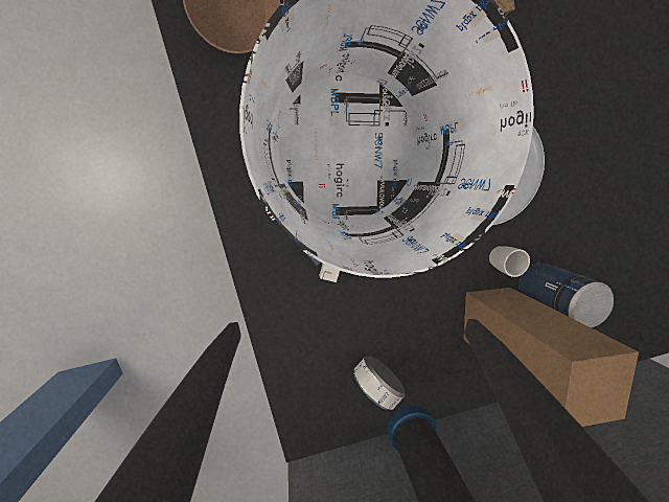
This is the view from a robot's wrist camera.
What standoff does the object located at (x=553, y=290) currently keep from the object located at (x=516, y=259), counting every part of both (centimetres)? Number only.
3

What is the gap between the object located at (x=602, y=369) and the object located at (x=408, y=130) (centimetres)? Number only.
19

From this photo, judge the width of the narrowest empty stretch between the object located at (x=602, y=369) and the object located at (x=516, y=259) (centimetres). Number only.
4

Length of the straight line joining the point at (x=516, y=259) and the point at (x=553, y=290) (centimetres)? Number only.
7

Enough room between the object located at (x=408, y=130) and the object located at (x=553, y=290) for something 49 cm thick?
No.

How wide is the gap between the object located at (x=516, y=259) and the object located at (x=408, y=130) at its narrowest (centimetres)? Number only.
19

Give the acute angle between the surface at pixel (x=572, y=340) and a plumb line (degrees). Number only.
0

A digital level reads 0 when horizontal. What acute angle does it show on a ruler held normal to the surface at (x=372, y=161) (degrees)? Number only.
90

